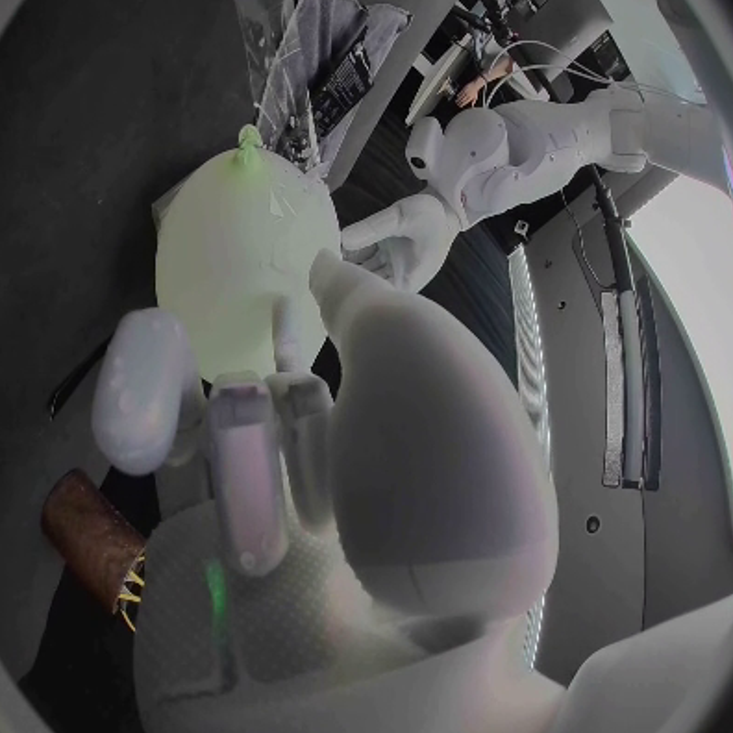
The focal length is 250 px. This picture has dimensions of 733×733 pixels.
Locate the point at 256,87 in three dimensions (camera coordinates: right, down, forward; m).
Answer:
(-0.092, -0.192, 0.147)

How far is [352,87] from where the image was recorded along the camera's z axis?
238mm

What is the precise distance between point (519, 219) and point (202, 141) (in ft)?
8.185

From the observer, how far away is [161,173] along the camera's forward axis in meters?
0.120

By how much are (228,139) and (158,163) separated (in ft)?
0.243

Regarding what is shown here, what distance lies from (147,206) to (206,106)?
75 millimetres

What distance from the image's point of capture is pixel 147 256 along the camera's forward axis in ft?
0.496

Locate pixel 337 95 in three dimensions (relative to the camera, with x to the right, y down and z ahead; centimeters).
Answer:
(-3.1, -26.8, 23.4)

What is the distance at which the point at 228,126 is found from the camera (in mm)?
151

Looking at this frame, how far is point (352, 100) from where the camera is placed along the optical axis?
26.2 centimetres

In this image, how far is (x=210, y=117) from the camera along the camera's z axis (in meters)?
0.128

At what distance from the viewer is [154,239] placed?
15.0cm

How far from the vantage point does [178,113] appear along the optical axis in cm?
10.1
